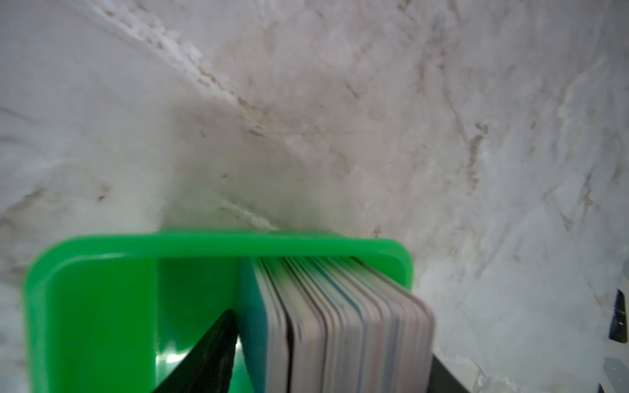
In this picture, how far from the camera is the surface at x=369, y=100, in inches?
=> 4.0in
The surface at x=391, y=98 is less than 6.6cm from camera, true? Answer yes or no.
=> no
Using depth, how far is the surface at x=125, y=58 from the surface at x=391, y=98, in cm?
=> 10.8cm
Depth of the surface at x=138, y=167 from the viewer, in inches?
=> 3.3in
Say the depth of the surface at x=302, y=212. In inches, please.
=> 4.0in
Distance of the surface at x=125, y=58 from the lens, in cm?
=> 7.7cm
